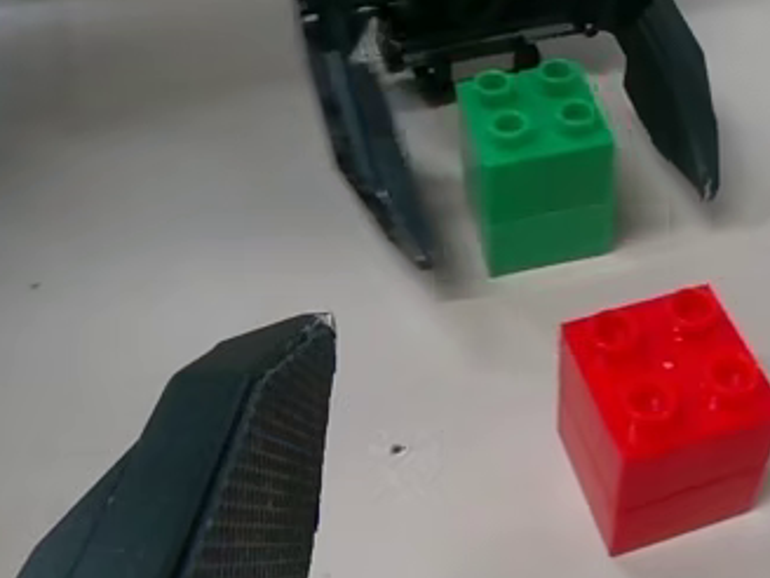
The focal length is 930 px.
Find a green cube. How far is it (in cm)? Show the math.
Position in the image: (536, 137)
Edge pixels: (466, 152), (610, 127)
Size in pixels = √((610 - 466)² + (152 - 127)²) = 146 px
True size ≈ 3.2 cm
Depth = focal length × true size / size in pixels = 930 × 3.2 / 146 = 20.4 cm
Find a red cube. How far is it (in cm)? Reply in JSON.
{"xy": [672, 412], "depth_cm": 15.2}
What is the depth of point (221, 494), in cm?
6.7
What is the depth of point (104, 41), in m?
0.295
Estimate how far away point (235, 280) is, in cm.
22.5
